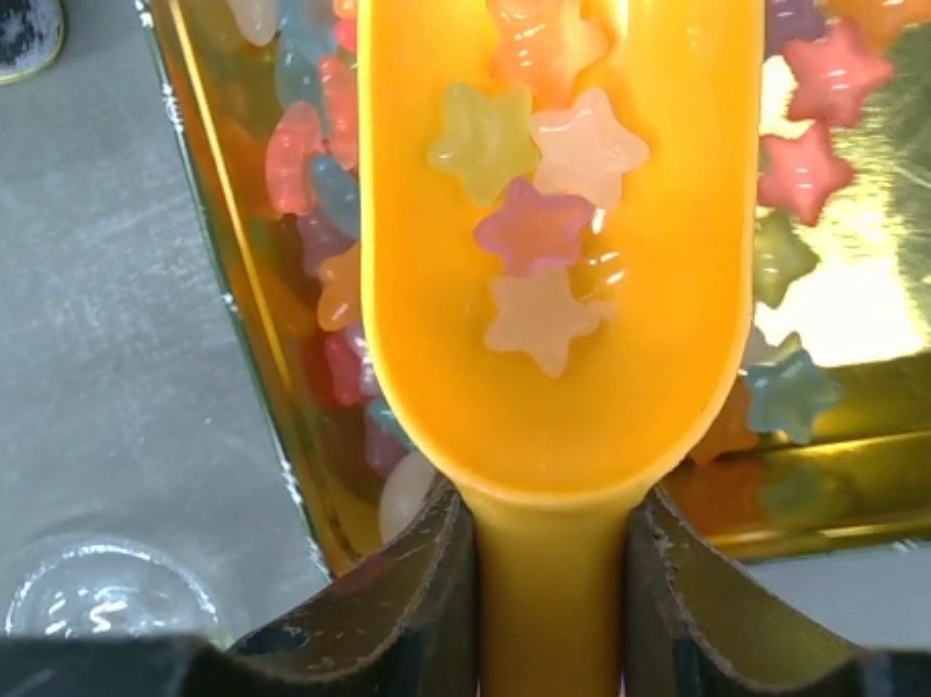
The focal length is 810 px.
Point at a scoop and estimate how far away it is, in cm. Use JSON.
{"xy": [552, 460], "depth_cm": 11.5}
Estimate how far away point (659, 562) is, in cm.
10.0
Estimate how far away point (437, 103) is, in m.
0.12
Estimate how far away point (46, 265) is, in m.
0.21
